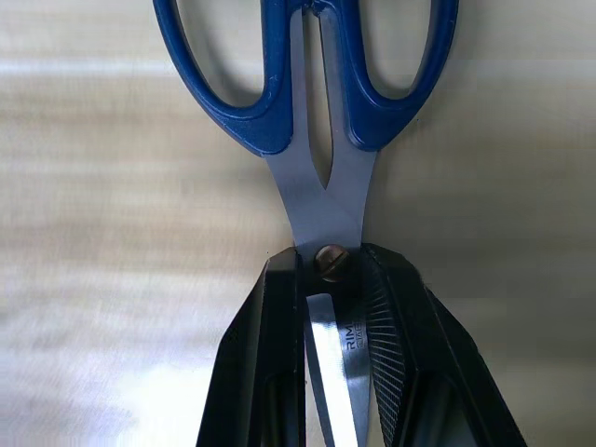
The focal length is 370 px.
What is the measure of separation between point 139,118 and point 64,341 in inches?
2.81

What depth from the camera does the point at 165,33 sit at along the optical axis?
9.4 centimetres

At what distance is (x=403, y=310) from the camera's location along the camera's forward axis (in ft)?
0.23

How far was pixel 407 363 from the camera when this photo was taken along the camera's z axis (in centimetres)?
6.1

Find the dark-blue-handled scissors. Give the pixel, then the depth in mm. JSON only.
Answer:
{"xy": [312, 84], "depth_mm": 97}

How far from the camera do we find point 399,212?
102 millimetres

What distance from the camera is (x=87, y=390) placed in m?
0.11

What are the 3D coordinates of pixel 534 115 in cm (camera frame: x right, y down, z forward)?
(6.8, -3.2, 10.4)

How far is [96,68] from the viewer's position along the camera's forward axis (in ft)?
0.35

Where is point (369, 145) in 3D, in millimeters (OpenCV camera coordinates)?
(18, -20, 93)

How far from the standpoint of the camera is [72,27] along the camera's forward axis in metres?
0.11

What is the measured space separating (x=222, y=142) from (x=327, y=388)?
0.07m

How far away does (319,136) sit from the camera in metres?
0.10

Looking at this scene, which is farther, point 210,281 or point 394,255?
point 210,281

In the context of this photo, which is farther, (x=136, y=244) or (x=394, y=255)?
(x=136, y=244)

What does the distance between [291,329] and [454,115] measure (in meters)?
0.08

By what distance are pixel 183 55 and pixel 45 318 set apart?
0.289ft
